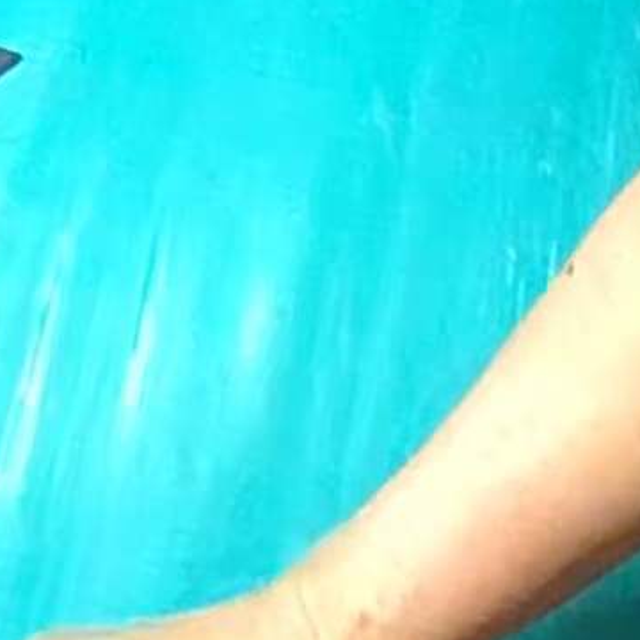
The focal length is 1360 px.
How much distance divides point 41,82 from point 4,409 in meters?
0.115

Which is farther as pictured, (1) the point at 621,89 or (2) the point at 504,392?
(1) the point at 621,89

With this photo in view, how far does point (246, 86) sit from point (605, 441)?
21.5 centimetres

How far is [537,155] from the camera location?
1.494 ft

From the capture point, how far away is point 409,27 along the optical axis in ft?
1.548

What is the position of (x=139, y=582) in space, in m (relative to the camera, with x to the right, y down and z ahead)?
(-0.052, 0.075, 0.410)

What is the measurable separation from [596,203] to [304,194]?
0.321 ft

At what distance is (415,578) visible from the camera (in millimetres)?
316

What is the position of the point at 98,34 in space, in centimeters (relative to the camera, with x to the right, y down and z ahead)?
(-7.8, -10.0, 47.5)

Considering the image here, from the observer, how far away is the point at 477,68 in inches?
18.37

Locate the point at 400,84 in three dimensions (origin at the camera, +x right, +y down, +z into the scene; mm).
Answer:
(28, -82, 466)

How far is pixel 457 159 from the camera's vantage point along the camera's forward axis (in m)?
0.457

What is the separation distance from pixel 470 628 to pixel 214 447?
13.4 cm

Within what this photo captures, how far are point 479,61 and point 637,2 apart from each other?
62 mm

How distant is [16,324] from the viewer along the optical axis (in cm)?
44.2

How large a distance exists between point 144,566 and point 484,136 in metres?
0.177

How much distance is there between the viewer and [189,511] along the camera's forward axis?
419mm

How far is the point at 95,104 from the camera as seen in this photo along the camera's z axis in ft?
1.534

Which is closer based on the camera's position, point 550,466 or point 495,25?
point 550,466

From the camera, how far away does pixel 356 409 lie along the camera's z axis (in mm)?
431
